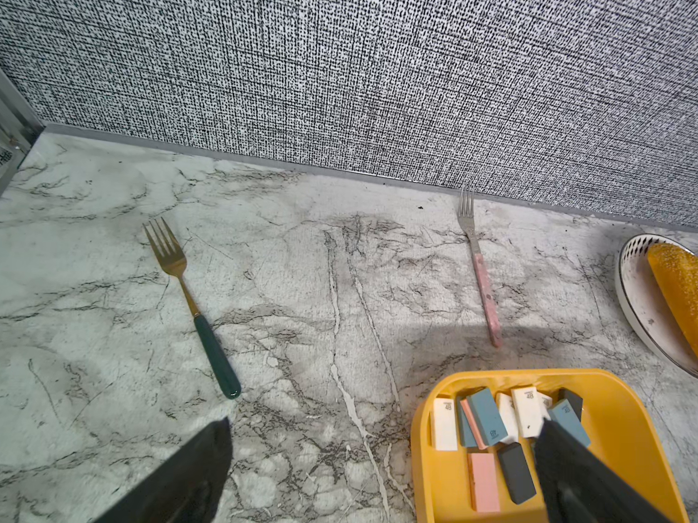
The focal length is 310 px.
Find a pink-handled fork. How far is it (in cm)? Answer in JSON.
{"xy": [483, 284], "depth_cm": 39.6}
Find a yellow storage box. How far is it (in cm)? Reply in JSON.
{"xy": [420, 481], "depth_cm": 25.1}
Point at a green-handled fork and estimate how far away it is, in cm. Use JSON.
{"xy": [196, 307], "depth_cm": 30.7}
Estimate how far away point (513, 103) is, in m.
0.386
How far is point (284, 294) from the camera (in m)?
0.336
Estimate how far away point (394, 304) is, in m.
0.362
